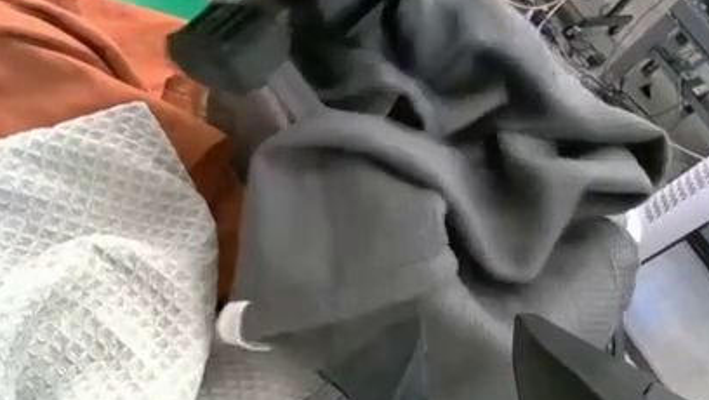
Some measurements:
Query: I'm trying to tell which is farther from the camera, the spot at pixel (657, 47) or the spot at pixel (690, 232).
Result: The spot at pixel (657, 47)
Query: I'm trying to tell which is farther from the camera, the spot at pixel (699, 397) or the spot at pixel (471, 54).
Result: The spot at pixel (699, 397)
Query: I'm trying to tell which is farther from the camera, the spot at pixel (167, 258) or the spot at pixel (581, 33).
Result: The spot at pixel (581, 33)
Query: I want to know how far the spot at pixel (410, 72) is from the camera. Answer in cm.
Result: 30 cm
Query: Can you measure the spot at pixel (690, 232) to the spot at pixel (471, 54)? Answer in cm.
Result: 159 cm
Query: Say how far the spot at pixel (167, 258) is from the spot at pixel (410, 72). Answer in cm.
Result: 15 cm
